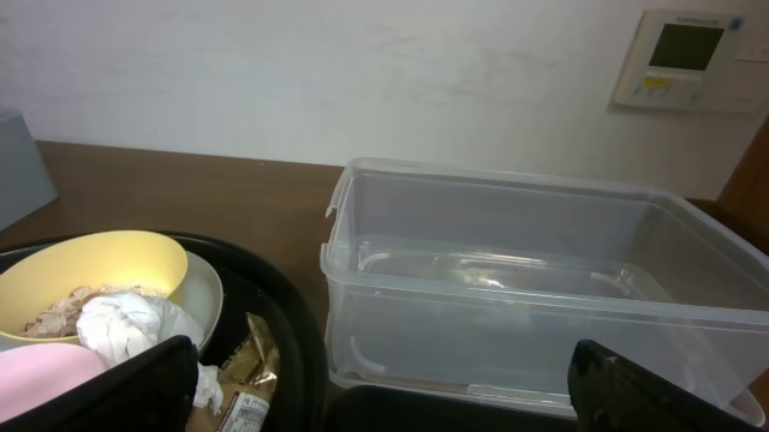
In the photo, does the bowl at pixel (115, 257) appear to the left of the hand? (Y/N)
Y.

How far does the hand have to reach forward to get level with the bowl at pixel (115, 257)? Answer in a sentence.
In the pointing direction, the distance still to close between the jaws and the bowl at pixel (115, 257) is 20 cm.

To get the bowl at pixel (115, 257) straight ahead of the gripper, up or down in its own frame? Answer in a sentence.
To aim directly at the bowl at pixel (115, 257), the end effector must shift, in its own frame, down.

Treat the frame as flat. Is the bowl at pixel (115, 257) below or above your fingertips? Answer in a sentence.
The bowl at pixel (115, 257) appears above the fingertips in the frame.

